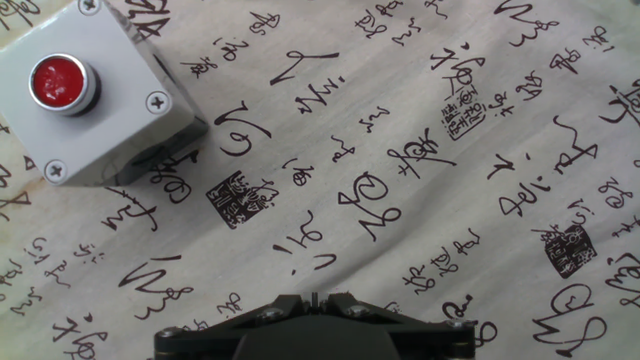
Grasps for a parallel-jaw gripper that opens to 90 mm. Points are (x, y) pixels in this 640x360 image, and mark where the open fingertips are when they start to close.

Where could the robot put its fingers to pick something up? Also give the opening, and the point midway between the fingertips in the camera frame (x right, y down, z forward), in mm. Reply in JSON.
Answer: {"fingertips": [[44, 134], [91, 39]], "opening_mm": 51, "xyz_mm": [-123, -43, 219]}

